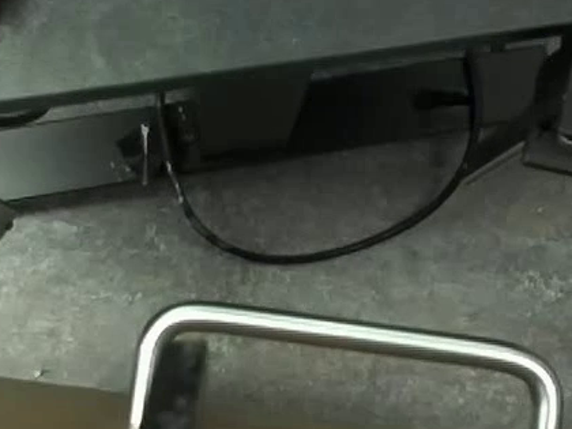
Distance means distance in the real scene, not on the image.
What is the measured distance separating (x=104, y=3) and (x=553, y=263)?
80.7 centimetres

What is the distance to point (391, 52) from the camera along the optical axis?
28.7 centimetres

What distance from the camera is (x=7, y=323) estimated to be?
3.248 ft

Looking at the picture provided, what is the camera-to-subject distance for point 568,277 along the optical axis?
1.01 meters

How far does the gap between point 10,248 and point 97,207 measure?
96 mm

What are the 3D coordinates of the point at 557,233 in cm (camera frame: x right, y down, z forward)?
(27.4, 2.0, 101.3)

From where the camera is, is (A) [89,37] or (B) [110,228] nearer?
(A) [89,37]

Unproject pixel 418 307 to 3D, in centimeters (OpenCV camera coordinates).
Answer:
(13.3, 9.3, 100.0)

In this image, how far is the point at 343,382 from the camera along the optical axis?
0.99 m

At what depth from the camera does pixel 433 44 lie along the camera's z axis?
0.28 meters

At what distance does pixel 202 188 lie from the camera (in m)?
1.00

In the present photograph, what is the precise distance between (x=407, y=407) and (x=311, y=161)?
0.27m

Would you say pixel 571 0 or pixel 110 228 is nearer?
pixel 571 0

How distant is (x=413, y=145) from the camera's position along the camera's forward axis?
3.320ft

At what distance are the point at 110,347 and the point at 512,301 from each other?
1.328 feet

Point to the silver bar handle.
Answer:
(338, 326)

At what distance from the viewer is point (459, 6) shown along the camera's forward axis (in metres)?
0.28
